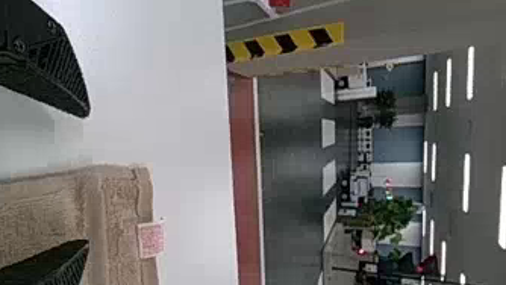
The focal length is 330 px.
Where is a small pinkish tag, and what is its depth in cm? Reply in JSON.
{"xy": [149, 229], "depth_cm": 25.1}
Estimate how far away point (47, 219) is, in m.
0.183
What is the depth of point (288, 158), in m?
4.013
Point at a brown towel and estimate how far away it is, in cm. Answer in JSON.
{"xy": [8, 220], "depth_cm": 16.4}
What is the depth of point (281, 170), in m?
3.699
